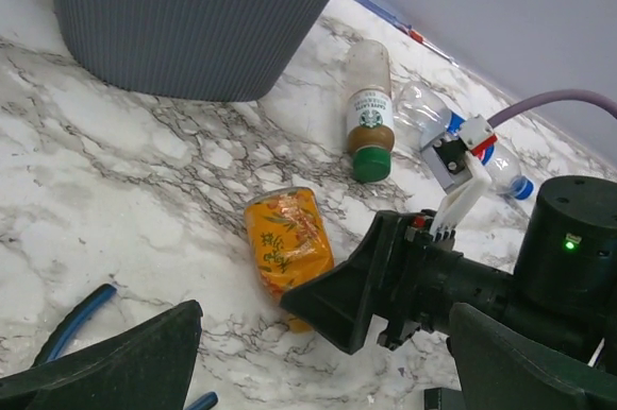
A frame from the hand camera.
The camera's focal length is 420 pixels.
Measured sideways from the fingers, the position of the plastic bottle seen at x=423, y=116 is 10 centimetres to the right.
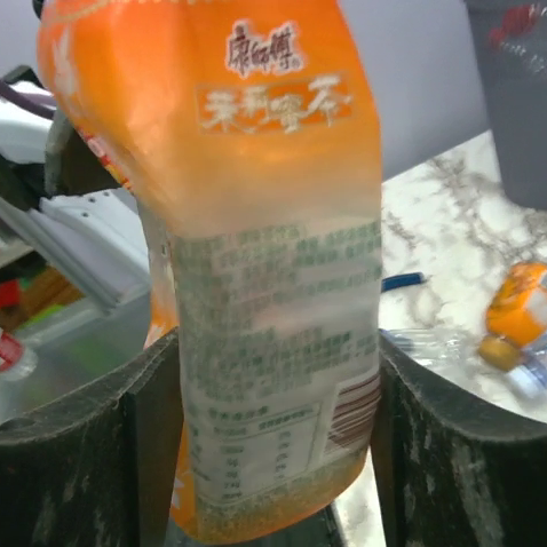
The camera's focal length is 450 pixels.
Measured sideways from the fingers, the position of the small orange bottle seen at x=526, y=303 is 24 centimetres to the right.
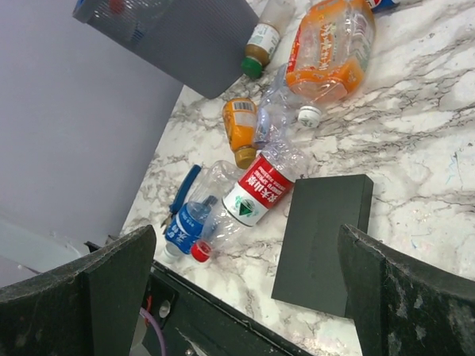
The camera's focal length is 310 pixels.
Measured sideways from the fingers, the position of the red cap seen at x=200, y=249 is 8 centimetres to the left.
